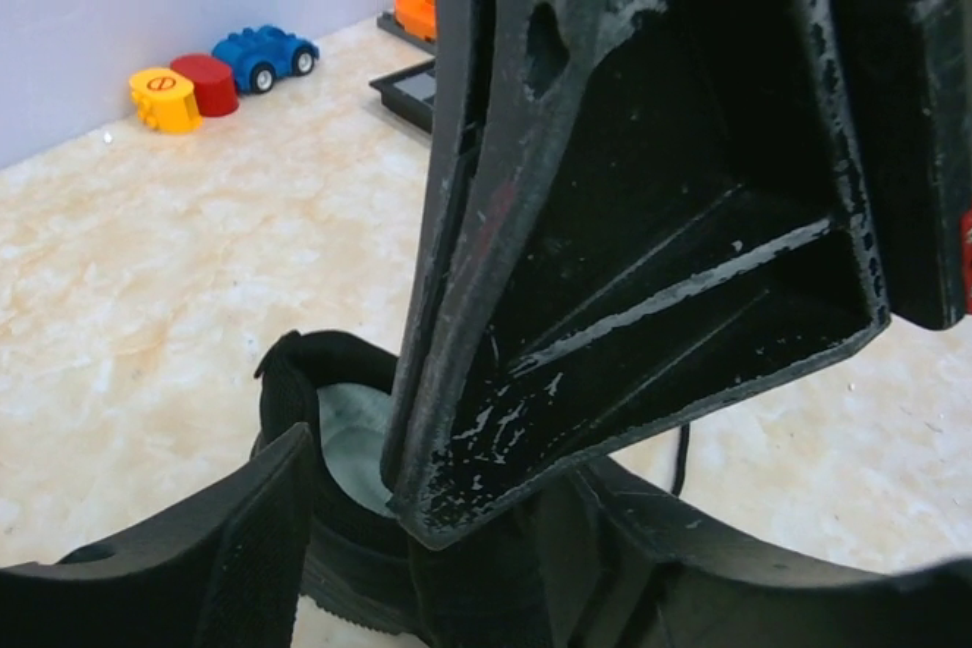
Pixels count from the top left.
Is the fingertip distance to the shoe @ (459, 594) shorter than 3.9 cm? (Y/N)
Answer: N
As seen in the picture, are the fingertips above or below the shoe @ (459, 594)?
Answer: above
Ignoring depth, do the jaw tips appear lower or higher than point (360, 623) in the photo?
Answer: higher
